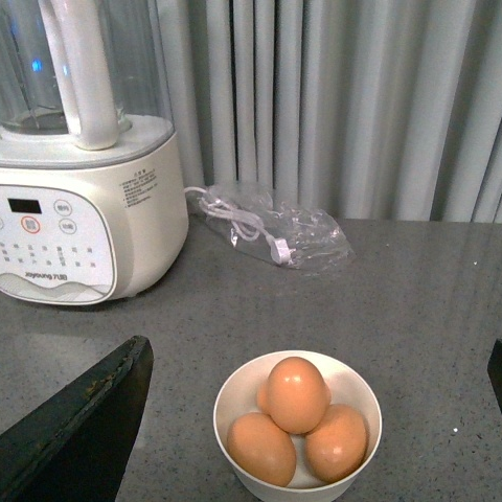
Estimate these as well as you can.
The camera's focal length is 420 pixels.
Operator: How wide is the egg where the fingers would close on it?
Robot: ~4.6 cm
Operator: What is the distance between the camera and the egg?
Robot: ~27.5 cm
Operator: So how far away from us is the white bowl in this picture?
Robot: ~32.7 cm
